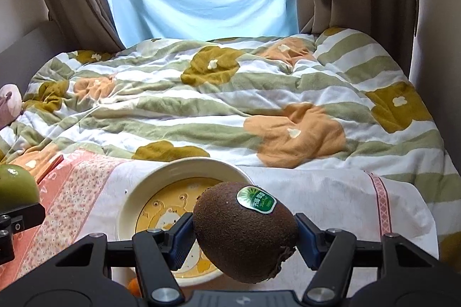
If the green round fruit near (18, 183) and the green sticker near (251, 197) were packed into a tray keeping their left-to-right order from the photo, which end would the green sticker near (251, 197) go in, right or left? Format: JSON
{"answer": "right"}
Which direction, right or left as seen in the image, should the green sticker near (251, 197) be nudged to get it farther from the green round fruit near (18, 183)? Format: JSON
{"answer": "right"}
